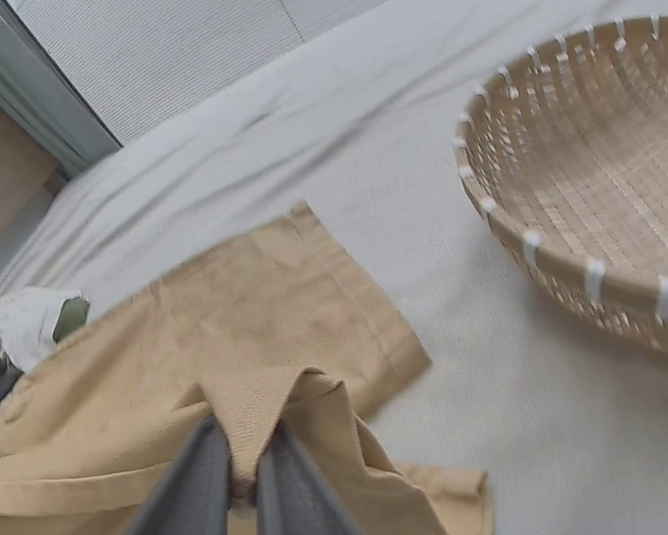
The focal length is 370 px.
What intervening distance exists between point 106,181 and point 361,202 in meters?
0.855

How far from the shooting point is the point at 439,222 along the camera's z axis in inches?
11.90

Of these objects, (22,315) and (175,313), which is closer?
(175,313)

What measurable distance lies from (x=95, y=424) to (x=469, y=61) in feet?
2.010

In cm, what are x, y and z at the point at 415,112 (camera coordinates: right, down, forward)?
(10.3, -18.2, 42.5)

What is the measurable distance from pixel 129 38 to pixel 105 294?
3.270 ft

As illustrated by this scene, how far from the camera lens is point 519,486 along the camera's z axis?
0.546 ft

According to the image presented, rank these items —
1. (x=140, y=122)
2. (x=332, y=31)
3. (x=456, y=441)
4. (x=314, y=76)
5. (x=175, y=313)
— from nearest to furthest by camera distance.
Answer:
(x=456, y=441) → (x=175, y=313) → (x=314, y=76) → (x=332, y=31) → (x=140, y=122)

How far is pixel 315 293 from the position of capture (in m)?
0.305

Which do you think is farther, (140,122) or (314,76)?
(140,122)

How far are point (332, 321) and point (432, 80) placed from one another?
1.182 feet

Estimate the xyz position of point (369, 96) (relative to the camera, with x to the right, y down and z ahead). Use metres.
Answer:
(0.059, -0.241, 0.502)

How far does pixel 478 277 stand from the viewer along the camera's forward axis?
0.831 ft

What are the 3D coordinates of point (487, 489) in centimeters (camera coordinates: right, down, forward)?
(8.1, 11.0, 17.1)

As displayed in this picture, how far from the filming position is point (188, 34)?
0.970 m

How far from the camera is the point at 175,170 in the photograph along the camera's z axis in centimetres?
66.2

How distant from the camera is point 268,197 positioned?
437 mm

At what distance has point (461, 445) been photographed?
0.193 m

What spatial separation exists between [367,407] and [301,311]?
0.102 metres

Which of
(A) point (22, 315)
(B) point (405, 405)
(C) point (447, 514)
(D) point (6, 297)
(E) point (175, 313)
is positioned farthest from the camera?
(D) point (6, 297)

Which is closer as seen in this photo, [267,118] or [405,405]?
[405,405]

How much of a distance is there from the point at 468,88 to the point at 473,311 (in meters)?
0.299

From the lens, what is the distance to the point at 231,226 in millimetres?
432
